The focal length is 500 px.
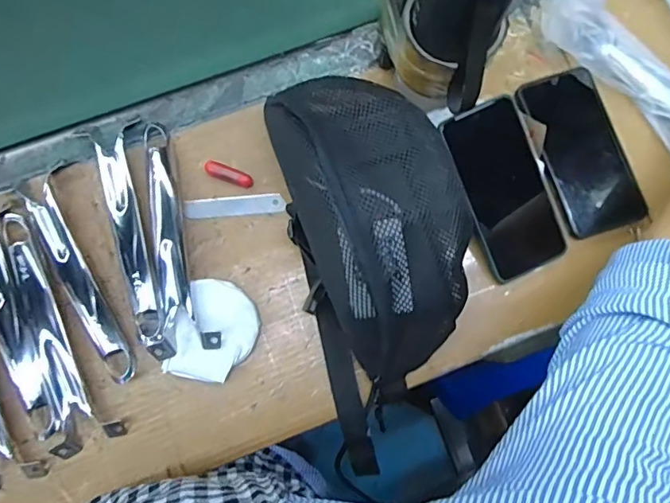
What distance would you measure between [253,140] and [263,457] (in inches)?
12.69

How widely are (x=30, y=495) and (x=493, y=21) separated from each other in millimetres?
547

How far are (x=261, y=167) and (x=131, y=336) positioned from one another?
7.88 inches

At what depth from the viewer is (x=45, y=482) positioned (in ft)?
1.447

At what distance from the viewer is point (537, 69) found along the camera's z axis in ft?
1.699

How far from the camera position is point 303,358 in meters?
0.463

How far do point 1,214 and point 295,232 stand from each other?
0.898 ft

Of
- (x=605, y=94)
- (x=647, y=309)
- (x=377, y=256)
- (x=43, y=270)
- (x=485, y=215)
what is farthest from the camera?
(x=485, y=215)

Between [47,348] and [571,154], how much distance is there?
0.533 metres

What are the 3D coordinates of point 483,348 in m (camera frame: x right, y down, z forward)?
(0.141, 0.092, 0.471)

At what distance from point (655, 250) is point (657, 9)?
0.353 m

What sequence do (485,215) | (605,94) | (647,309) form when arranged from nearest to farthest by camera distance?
(647,309) → (605,94) → (485,215)

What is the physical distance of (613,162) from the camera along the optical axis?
19.35 inches

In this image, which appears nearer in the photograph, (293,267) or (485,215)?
(293,267)

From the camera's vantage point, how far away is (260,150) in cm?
49.3

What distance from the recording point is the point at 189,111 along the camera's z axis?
19.41 inches

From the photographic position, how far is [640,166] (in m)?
0.495

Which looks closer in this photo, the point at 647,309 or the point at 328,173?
the point at 647,309

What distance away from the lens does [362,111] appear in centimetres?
45.3

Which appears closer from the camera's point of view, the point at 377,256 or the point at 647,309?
the point at 647,309

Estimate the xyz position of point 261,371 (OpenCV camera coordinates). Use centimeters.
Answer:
(-6.8, 11.1, 45.9)

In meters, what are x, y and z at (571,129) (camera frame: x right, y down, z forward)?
(0.237, -0.122, 0.498)

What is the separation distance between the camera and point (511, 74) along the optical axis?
20.28 inches
